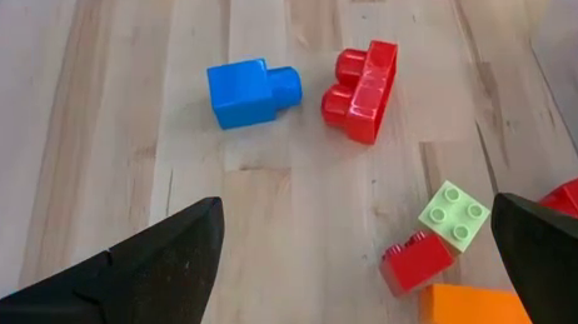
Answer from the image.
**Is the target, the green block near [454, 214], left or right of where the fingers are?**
right

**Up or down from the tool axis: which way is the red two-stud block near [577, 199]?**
Move down.

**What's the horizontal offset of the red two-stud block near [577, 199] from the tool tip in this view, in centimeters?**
Close to 13.1 centimeters to the right.

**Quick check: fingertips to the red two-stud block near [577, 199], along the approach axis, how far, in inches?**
About 4.4 inches, forward only.

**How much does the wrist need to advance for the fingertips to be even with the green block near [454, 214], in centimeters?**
11.4 centimeters or so.

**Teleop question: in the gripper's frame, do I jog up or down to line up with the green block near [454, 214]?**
Shift down.

